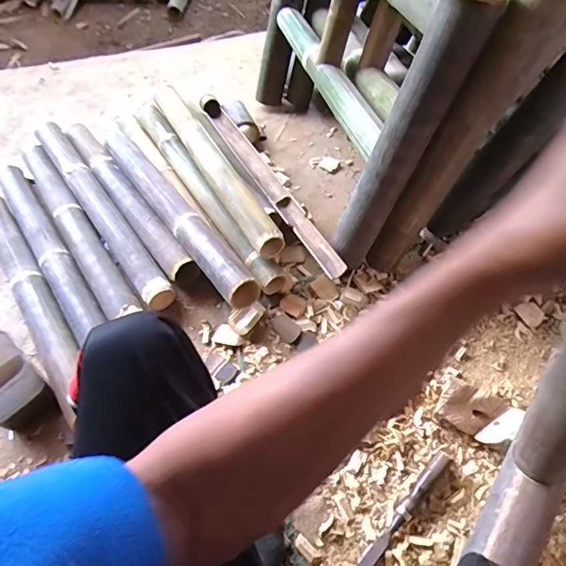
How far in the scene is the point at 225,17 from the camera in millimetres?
2063

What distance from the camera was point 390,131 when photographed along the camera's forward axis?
0.651 m

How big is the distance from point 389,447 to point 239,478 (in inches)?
18.63

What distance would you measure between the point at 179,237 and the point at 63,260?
0.798ft

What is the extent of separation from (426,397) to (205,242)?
1.500 ft

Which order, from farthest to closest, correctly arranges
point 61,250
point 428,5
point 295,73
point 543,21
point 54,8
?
point 54,8 > point 295,73 > point 61,250 > point 428,5 > point 543,21

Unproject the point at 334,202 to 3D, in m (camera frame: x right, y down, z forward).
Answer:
(0.119, -0.184, 1.004)

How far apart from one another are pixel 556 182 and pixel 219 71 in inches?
52.75

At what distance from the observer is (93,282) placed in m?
0.835

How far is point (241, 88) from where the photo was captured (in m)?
1.347

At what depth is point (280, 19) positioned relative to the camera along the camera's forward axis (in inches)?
40.55

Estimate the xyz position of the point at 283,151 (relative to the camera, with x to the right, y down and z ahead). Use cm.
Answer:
(0.1, -32.9, 109.8)

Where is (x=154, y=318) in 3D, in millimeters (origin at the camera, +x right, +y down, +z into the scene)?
(-117, 32, 399)

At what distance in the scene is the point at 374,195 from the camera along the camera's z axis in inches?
28.38

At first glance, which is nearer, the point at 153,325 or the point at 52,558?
the point at 52,558

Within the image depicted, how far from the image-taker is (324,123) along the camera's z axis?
1172mm

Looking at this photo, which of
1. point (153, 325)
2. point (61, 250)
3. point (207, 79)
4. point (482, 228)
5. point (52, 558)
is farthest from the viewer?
point (207, 79)

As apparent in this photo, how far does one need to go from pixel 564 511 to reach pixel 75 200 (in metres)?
1.078

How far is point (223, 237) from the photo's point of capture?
927 millimetres

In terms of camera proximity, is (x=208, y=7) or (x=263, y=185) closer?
(x=263, y=185)

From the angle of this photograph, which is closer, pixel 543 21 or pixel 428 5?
pixel 543 21

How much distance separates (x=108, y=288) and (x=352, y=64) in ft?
2.153

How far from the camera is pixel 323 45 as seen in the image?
84.6 centimetres
